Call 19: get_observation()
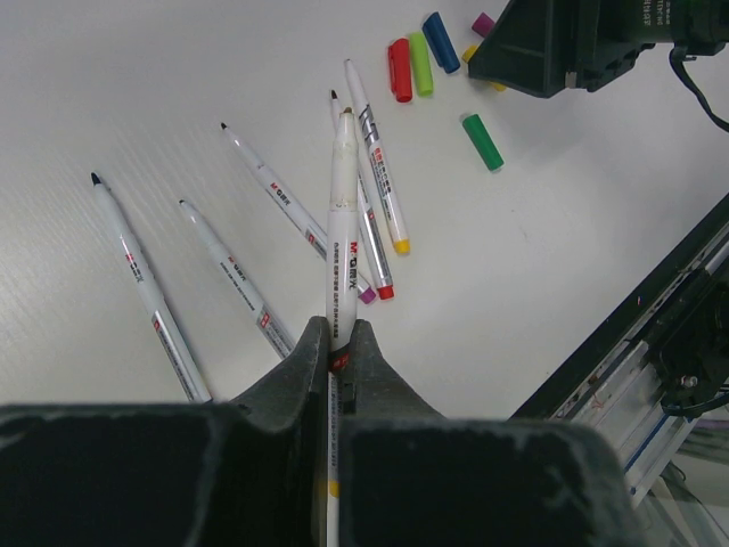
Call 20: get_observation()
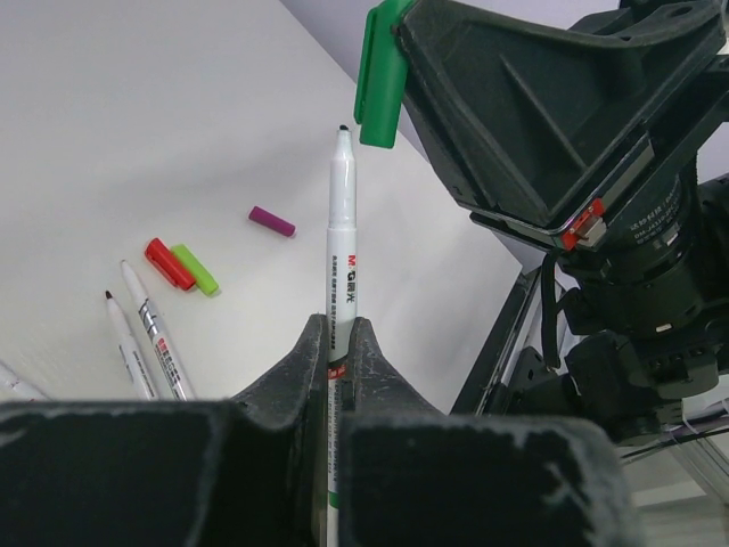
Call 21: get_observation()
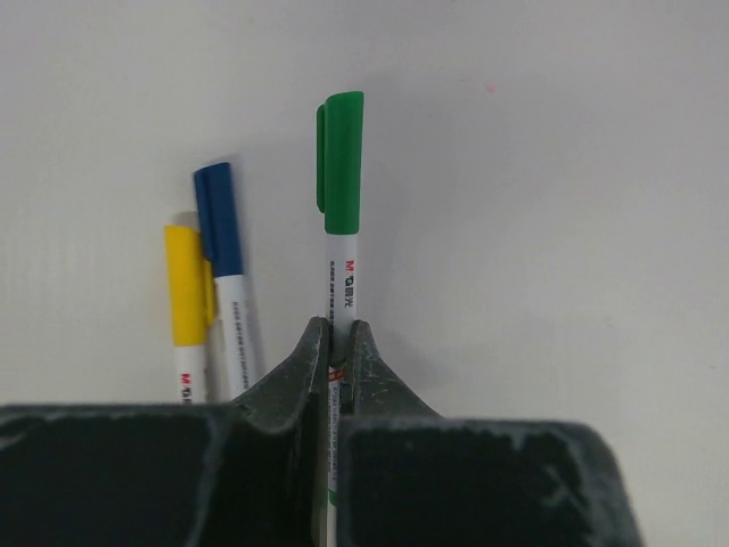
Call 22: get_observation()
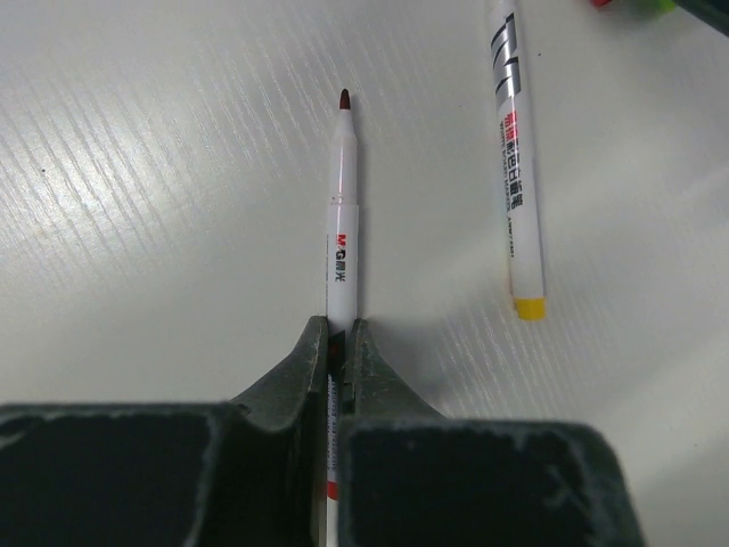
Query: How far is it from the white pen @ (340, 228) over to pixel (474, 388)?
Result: 72 mm
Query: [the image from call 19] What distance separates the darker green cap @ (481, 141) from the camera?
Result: 317 mm
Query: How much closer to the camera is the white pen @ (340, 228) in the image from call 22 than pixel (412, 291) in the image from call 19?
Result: 146 mm
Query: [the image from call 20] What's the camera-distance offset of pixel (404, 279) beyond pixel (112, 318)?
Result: 198 mm
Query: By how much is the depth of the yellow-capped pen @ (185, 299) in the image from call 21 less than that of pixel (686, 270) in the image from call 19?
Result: 249 mm
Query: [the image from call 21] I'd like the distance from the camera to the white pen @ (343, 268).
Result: 137 mm
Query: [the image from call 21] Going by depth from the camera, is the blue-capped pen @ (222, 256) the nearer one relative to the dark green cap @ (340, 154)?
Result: no
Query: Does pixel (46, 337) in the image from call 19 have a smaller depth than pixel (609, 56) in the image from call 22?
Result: no
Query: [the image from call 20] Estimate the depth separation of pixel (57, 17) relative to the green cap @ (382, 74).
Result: 249 mm
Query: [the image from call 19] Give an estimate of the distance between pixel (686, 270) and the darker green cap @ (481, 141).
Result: 245 mm
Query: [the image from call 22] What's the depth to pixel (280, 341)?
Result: 148 mm
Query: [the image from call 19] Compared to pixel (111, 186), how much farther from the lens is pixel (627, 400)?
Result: 126 mm
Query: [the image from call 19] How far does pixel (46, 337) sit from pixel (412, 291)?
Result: 198 mm
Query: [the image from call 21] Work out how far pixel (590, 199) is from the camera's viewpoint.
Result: 199 mm
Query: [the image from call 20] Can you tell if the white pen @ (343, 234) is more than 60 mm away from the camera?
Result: yes
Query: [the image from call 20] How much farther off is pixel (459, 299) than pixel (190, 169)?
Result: 133 mm
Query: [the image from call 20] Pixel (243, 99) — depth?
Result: 470 mm
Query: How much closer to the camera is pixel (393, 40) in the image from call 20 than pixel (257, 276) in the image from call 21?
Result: 42 mm
